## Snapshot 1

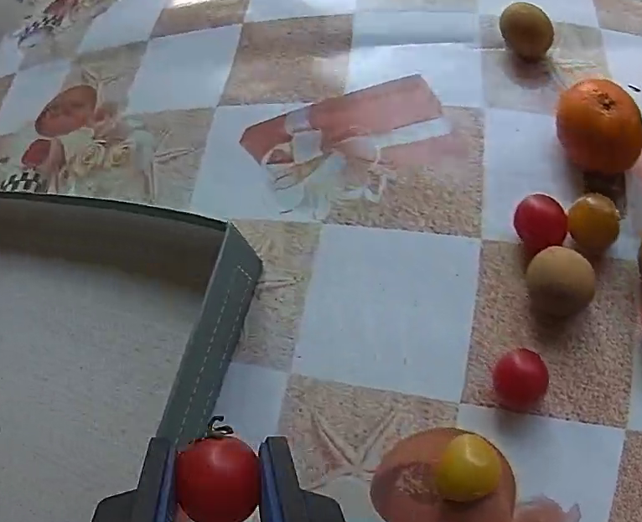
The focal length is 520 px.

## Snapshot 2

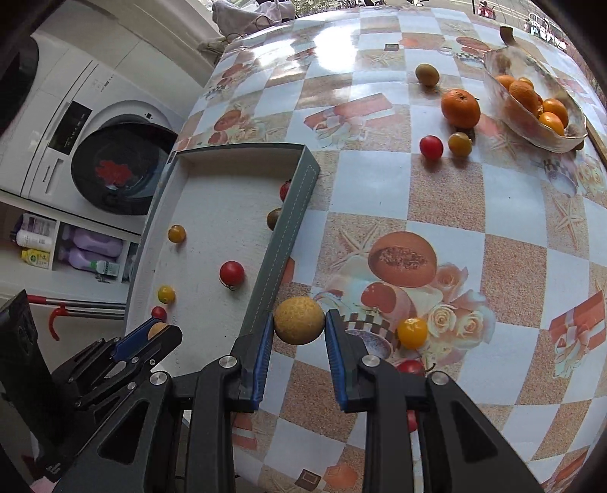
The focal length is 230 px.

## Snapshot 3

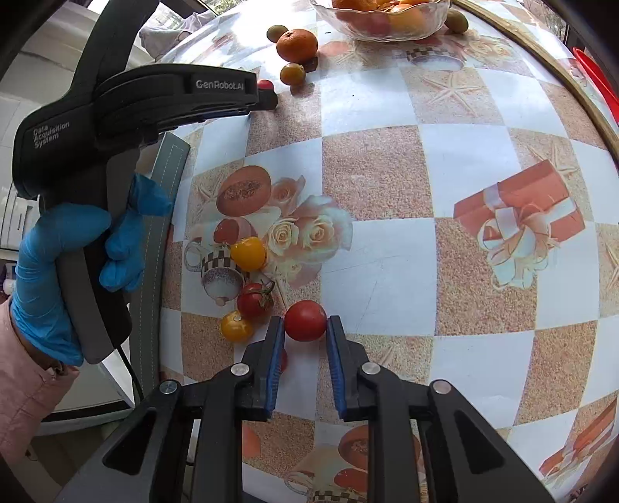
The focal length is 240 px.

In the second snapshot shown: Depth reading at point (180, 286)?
0.253 m
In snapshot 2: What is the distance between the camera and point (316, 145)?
0.212 m
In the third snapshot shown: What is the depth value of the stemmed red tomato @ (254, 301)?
0.135 m
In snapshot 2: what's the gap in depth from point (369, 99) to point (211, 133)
0.105 m
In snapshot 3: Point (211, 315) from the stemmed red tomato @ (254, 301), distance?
0.062 m
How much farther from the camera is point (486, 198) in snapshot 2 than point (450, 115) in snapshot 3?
0.026 m
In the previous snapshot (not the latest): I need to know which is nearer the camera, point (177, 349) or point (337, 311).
Point (337, 311)
